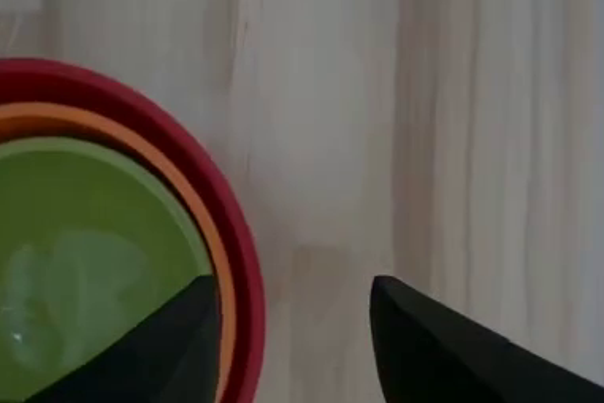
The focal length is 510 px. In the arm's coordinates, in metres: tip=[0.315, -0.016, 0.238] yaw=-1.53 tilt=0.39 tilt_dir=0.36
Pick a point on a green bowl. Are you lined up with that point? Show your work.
Green bowl: pixel (53, 246)
Spot straight below the gripper: (300, 237)
Gap right in the image ≈ -0.151 m
Gap up in the image ≈ -0.003 m
Image right, in the arm's axes = (cos(yaw), sin(yaw)) = (cos(-1.53), sin(-1.53)) = (0.041, -0.999)
Image up, in the arm's axes = (-sin(yaw), cos(yaw)) = (0.999, 0.041)
Move = gap right * image right + gap up * image up = -0.151 * (0.041, -0.999) + (-0.003) * (0.999, 0.041) = (-0.009, 0.151) m
Target = tip + move = (0.315, -0.016) + (-0.009, 0.151) = (0.306, 0.135) m
Distance to move = sqrt((-0.009)^2 + 0.151^2) = 0.151 m
Lined up (within 0.02 m)? 0.151 >= 0.02, so no
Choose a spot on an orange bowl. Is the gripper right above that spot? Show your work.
Orange bowl: pixel (0, 124)
Spot straight below the gripper: (300, 237)
Gap right in the image ≈ -0.157 m
Gap up in the image ≈ 0.064 m
Image right, in the arm's axes = (cos(yaw), sin(yaw)) = (cos(-1.53), sin(-1.53)) = (0.041, -0.999)
Image up, in the arm's axes = (-sin(yaw), cos(yaw)) = (0.999, 0.041)
Move = gap right * image right + gap up * image up = -0.157 * (0.041, -0.999) + 0.064 * (0.999, 0.041) = (0.057, 0.159) m
Target = tip + move = (0.315, -0.016) + (0.057, 0.159) = (0.372, 0.143) m
Distance to move = sqrt(0.057^2 + 0.159^2) = 0.169 m
Lined up (within 0.02 m)? 0.169 >= 0.02, so no
